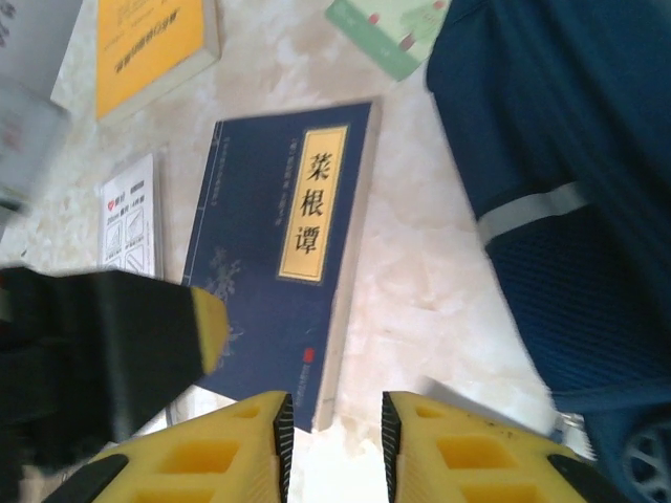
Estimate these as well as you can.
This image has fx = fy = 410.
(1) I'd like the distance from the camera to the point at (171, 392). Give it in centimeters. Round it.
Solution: 15 centimeters, roughly.
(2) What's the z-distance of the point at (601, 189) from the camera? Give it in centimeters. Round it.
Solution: Somewhere near 14 centimeters.
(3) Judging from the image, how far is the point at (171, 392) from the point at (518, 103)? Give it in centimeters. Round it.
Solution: It's about 17 centimeters.
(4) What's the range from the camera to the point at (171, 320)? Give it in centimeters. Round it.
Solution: About 15 centimeters from the camera.
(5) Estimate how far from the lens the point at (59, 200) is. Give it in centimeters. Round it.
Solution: Close to 41 centimeters.
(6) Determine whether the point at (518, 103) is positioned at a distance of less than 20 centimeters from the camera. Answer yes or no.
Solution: yes
